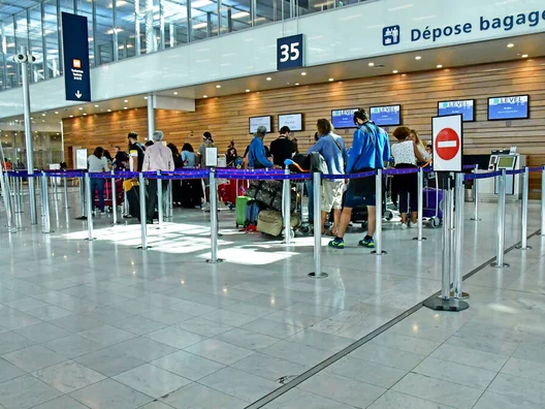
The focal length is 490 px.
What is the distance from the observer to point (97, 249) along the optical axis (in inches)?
252

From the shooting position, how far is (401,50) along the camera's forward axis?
11461 mm

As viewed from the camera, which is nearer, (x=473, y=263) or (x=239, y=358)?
(x=239, y=358)

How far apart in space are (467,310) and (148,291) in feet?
8.52

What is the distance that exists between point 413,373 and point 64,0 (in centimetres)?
2338

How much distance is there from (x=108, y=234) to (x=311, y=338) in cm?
546

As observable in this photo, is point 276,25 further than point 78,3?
No

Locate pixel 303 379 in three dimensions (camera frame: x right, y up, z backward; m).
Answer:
(0.16, -0.88, -2.45)

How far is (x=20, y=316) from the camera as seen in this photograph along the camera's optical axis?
363 cm

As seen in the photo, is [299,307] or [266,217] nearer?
[299,307]

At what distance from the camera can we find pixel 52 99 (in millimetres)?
22201

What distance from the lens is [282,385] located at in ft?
7.84

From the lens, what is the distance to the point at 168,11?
17.7 meters

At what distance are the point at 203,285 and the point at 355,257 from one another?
190 centimetres

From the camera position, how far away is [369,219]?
6.06m

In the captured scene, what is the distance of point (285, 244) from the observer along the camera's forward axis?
653 centimetres

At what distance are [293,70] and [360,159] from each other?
8453 mm

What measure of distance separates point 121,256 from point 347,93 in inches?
424

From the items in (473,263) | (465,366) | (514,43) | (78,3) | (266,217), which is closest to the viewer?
(465,366)

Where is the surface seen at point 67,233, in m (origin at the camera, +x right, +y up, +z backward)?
(-3.29, -0.47, -7.92)

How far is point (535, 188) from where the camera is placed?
12136 millimetres

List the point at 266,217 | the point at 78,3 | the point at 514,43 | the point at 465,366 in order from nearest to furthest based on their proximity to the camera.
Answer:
the point at 465,366, the point at 266,217, the point at 514,43, the point at 78,3

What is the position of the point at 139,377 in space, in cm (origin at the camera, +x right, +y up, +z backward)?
(-69, -89, -254)
